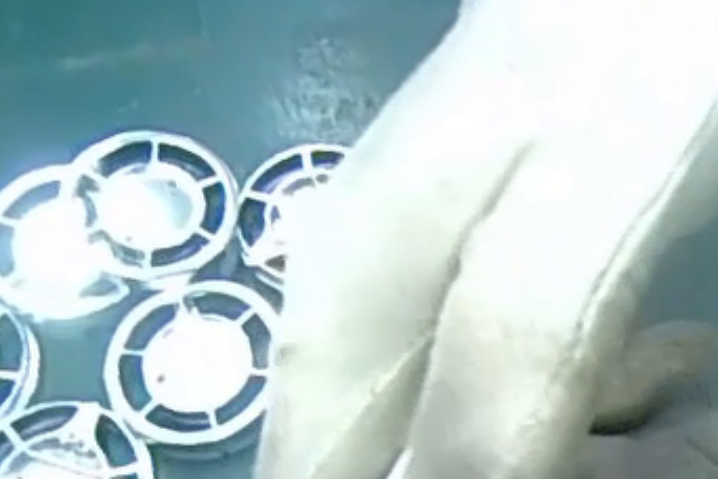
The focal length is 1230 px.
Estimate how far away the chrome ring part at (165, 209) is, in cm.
28.5
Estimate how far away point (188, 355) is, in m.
0.270
